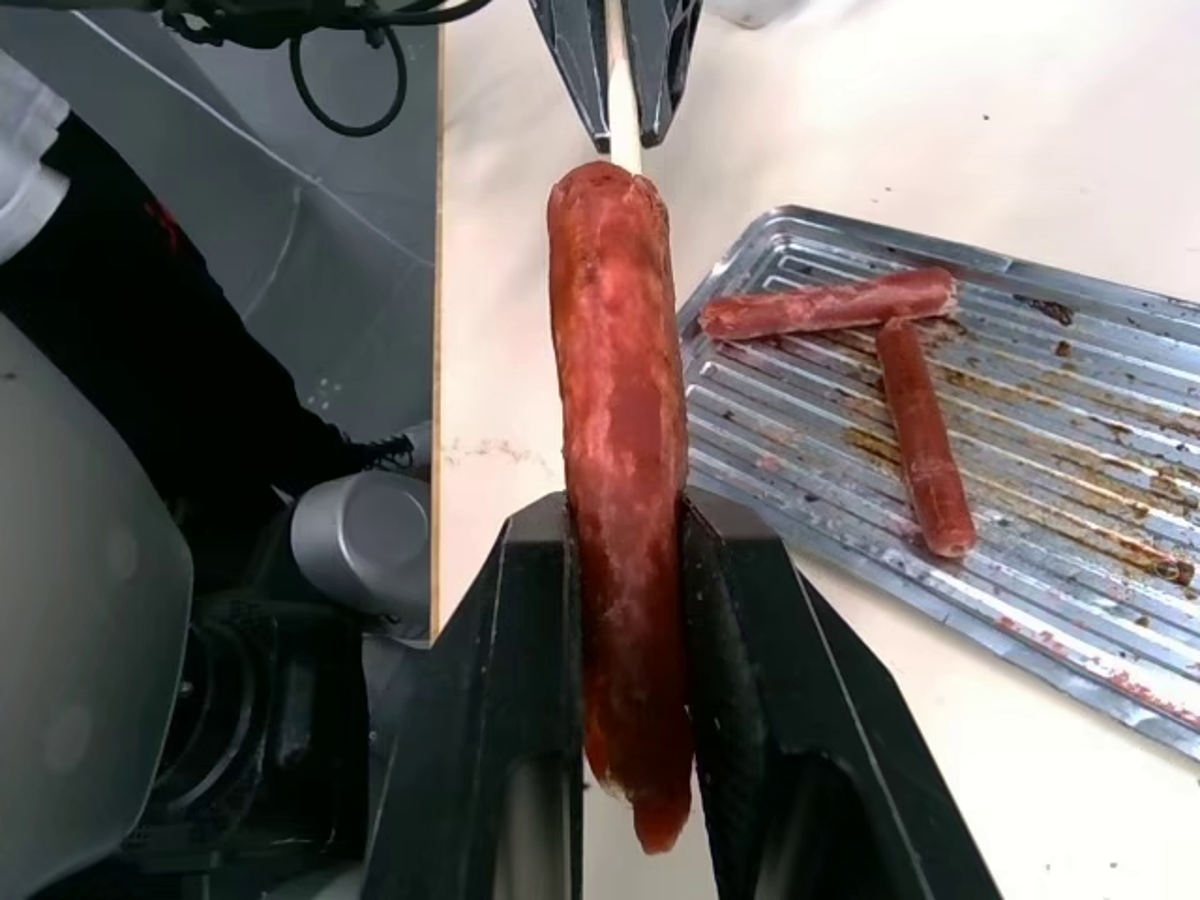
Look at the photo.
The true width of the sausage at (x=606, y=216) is 1.3 centimetres.
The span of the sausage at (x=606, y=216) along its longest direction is 8.9 centimetres.
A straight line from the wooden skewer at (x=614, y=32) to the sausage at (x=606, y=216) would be 7.5 centimetres long.
